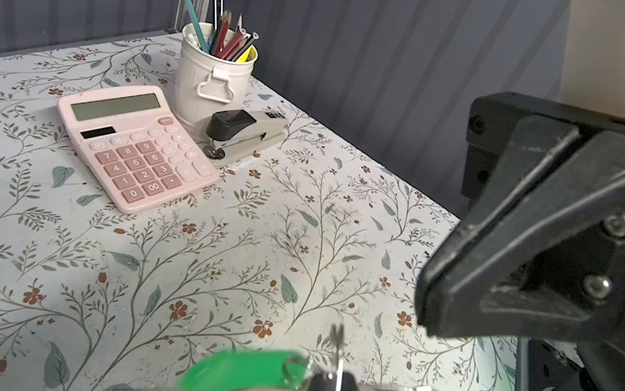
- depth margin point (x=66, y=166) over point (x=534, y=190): 299 millimeters
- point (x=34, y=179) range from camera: 387 millimeters
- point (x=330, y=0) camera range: 636 millimeters
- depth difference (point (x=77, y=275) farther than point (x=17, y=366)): 58 millimeters
